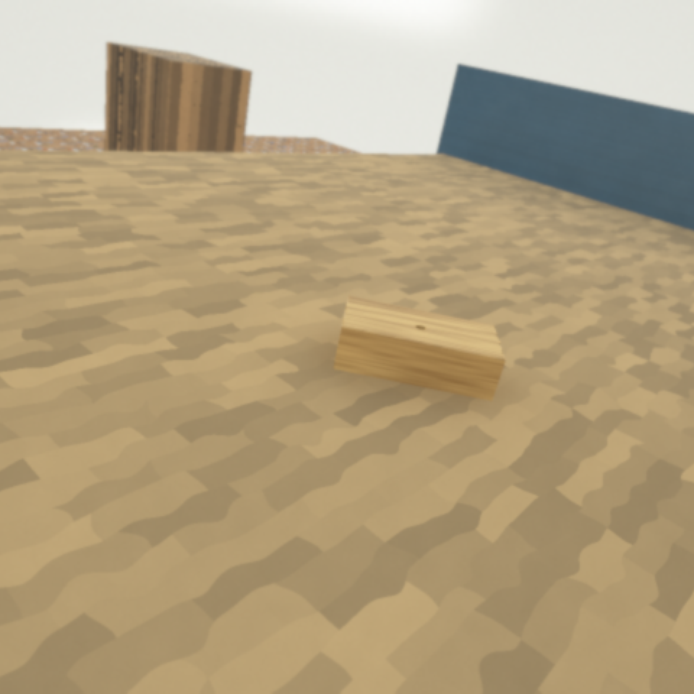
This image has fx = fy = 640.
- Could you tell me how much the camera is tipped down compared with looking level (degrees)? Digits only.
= 25
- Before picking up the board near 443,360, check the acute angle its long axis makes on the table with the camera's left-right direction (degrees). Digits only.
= 5
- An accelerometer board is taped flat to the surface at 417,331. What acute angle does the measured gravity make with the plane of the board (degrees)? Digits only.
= 89
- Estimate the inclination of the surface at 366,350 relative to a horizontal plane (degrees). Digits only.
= 90
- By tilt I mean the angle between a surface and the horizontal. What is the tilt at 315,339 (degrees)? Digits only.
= 0
